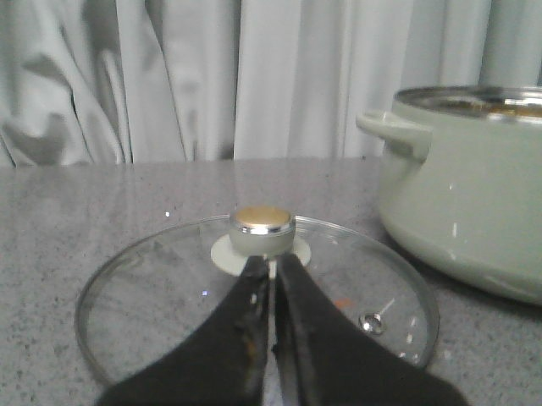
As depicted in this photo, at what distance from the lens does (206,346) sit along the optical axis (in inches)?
2.71

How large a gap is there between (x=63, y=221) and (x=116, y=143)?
21.9 cm

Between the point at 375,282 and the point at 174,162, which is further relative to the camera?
the point at 174,162

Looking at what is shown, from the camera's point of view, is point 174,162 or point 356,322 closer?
point 356,322

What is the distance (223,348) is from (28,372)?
0.223 m

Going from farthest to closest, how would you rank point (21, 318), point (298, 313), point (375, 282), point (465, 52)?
point (465, 52) > point (375, 282) > point (21, 318) > point (298, 313)

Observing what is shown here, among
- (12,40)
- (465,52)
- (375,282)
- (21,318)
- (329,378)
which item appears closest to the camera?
(329,378)

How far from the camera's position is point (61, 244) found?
0.381 metres

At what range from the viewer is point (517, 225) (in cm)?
26.7

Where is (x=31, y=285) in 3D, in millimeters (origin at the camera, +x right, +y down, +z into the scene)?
(-180, 75, 317)

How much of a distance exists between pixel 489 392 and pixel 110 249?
0.302 meters

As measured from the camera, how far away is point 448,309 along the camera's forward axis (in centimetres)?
29.6

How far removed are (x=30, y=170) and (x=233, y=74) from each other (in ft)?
1.036

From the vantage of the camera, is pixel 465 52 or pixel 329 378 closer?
pixel 329 378

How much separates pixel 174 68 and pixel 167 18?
69mm

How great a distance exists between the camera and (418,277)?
31.7 centimetres

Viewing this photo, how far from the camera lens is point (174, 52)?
613mm

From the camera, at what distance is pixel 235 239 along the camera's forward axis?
0.276 metres

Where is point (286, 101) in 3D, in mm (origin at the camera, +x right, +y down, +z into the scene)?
(23, -130, 636)

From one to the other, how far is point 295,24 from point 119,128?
0.974 feet

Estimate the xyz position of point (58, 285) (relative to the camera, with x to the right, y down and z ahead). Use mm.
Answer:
(-161, 75, 318)

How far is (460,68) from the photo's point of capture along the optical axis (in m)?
0.680

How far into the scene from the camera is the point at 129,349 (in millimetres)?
252
